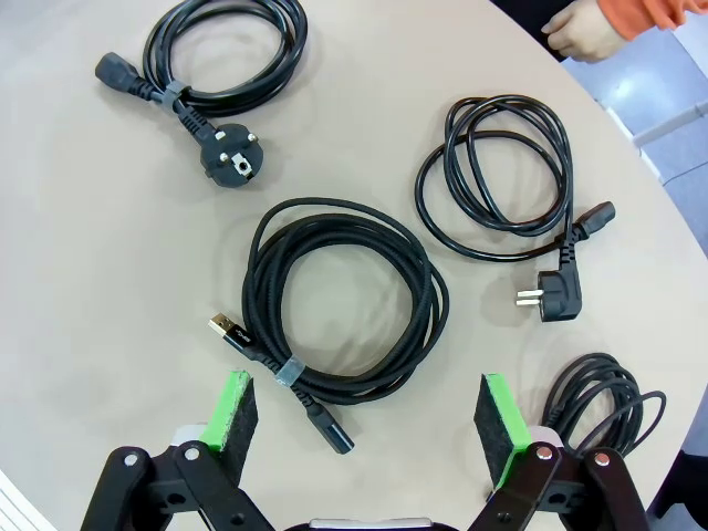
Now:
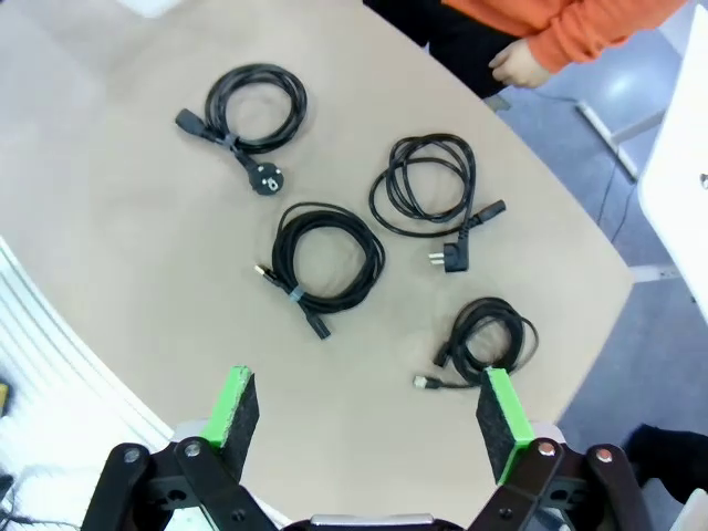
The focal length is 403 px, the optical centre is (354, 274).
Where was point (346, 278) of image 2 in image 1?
[378, 337]
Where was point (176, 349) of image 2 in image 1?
[91, 452]
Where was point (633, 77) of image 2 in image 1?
[650, 79]
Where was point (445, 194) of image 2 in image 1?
[529, 191]
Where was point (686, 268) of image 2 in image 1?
out of view
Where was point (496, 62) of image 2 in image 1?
[552, 26]
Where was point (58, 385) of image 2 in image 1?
out of view
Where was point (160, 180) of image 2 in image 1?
[65, 167]
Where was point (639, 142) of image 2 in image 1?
[661, 146]
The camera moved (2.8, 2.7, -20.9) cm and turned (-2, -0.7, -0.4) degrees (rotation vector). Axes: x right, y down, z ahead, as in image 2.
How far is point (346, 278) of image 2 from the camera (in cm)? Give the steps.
Same point in image 1: (378, 337)
Lens distortion: small
Without the rotation = (378, 337) rotated by (2, 0.7, 0.4) degrees = (382, 323)
Disparity in y = 323 − 278 = 45 px
Pixels from centre = 323 − 274 = 49 px
Depth = (focal length × move down − pixels from centre × move ahead) ÷ disparity = (403 × 2.7 − 49 × (-20.9)) ÷ 45 = (1088.1 − (-1024.1)) ÷ 45 = 2112.2 ÷ 45 = 46.9 cm
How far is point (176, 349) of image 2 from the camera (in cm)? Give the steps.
Same point in image 1: (91, 452)
Lens distortion: too large to triangulate
Estimated depth ≈ 42.7 cm
